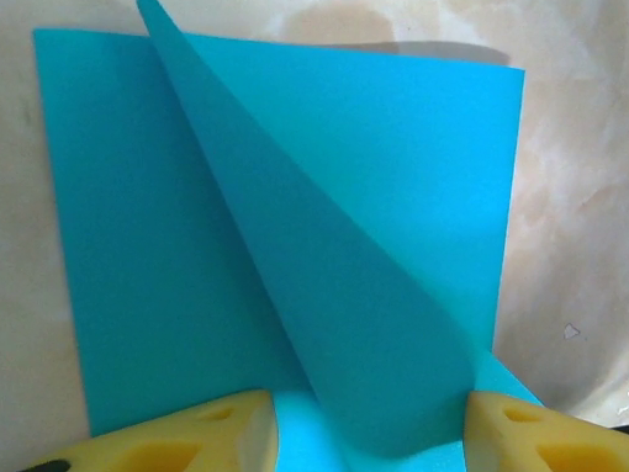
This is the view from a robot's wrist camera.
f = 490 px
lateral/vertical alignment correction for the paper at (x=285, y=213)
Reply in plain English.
Aiming the tool tip at the paper at (x=285, y=213) without moving forward requires 1.3 cm to the left and 4.1 cm up.
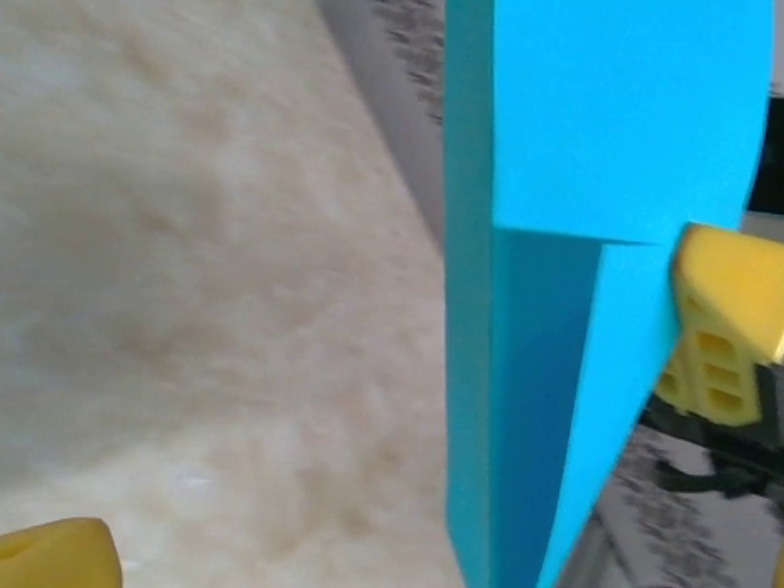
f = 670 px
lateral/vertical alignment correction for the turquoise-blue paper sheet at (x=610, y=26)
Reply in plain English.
Aiming the tool tip at the turquoise-blue paper sheet without moving forward requires 3.5 cm to the right and 6.5 cm up.
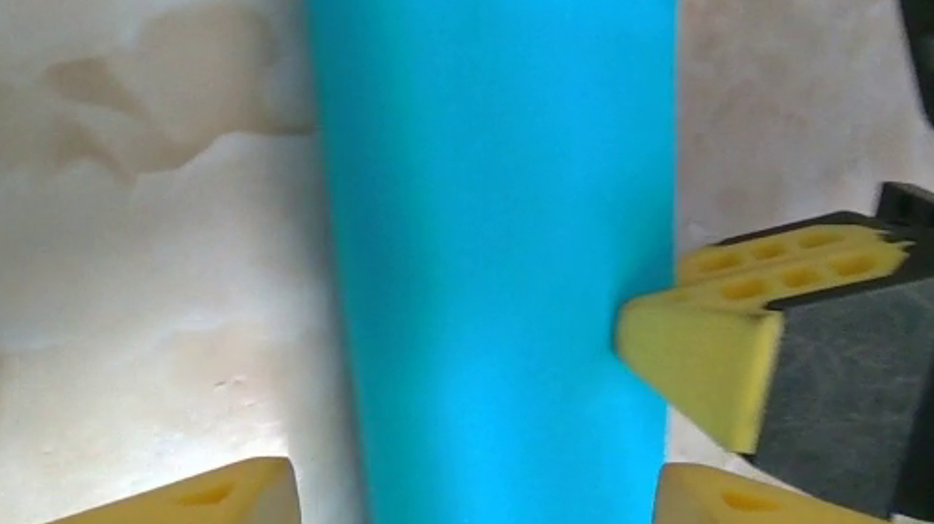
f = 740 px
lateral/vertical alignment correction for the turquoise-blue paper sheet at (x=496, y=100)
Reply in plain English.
Aiming the tool tip at the turquoise-blue paper sheet without moving forward requires 0.4 cm to the right and 3.1 cm up.
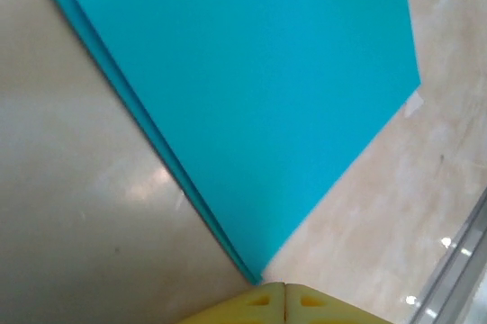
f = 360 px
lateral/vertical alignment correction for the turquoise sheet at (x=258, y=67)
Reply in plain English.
Aiming the tool tip at the turquoise sheet without moving forward requires 0.6 cm to the left and 5.8 cm up.
